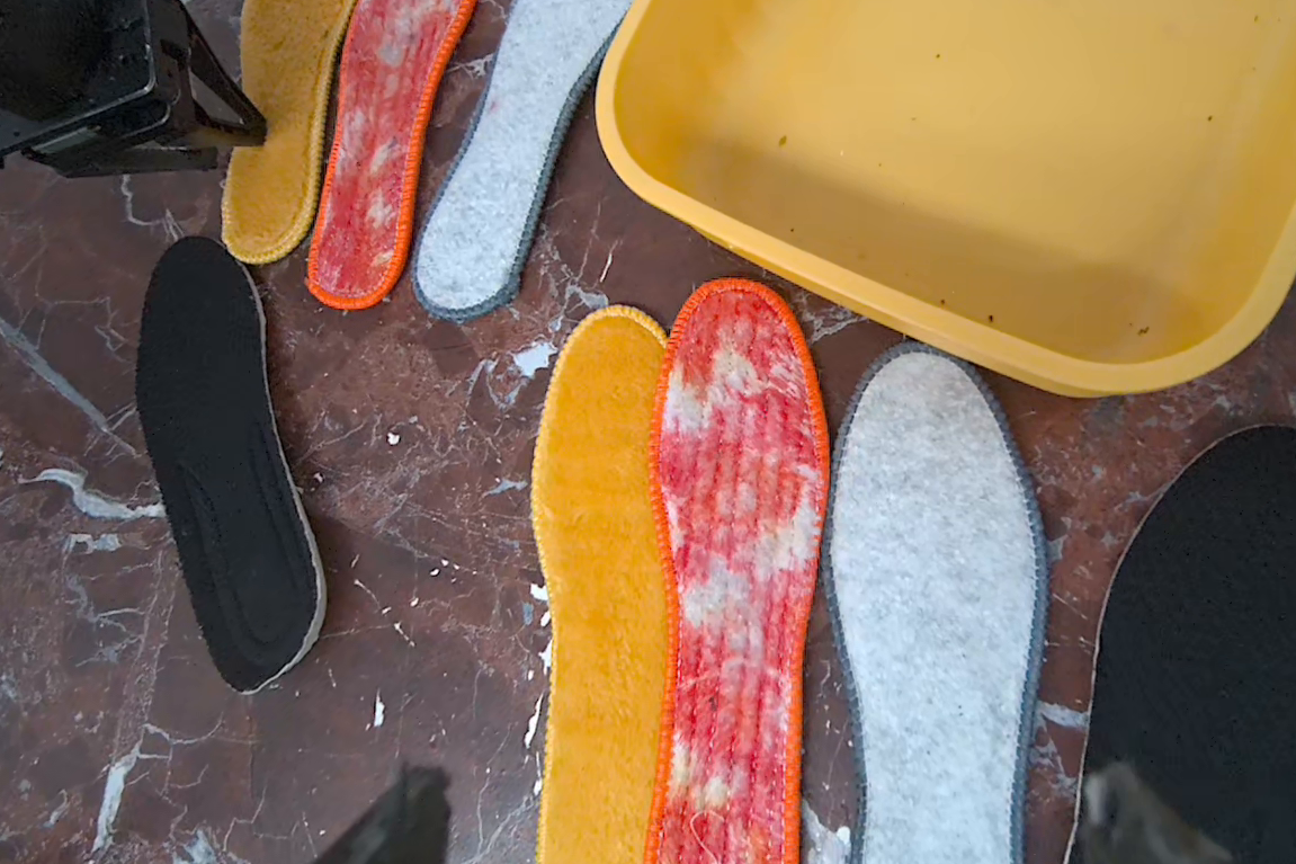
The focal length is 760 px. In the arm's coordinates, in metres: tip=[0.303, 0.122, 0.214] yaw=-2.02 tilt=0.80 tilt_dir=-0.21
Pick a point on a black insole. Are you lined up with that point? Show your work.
Black insole: at (1240, 624)
Where the gripper would land if lowered straight down: (894, 690)
Offset right in the picture: about 0.118 m
Offset up in the picture: about 0.022 m
Picture right, in the arm's axes = (cos(yaw), sin(yaw)) = (cos(-2.02), sin(-2.02)) = (-0.434, -0.901)
Picture up, in the arm's axes = (-sin(yaw), cos(yaw)) = (0.901, -0.434)
Move = offset right * picture right + offset up * picture up = 0.118 * (-0.434, -0.901) + 0.022 * (0.901, -0.434) = (-0.031, -0.116) m
Goal = tip + move = (0.303, 0.122) + (-0.031, -0.116) = (0.272, 0.006) m
Length of the move = sqrt((-0.031)^2 + (-0.116)^2) = 0.120 m
Lined up (within 0.02 m)? 0.120 >= 0.02, so no
